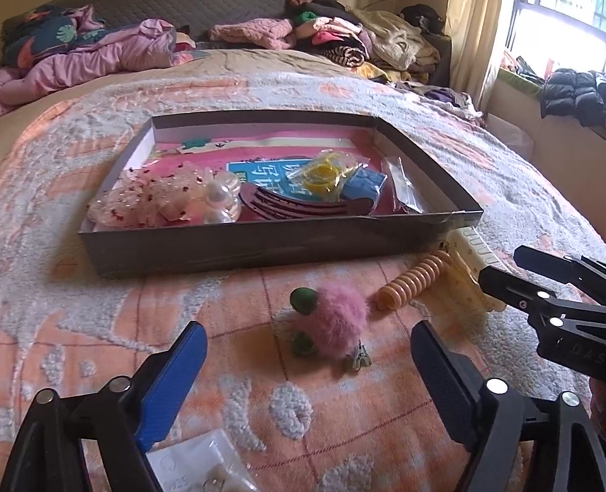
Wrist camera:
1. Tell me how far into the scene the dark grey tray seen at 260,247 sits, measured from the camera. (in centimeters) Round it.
18 centimeters
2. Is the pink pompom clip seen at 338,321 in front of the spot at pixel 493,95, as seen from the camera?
Yes
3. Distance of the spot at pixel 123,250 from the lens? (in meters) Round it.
0.15 meters
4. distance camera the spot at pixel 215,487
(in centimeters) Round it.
9 centimeters
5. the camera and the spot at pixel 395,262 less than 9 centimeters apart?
No
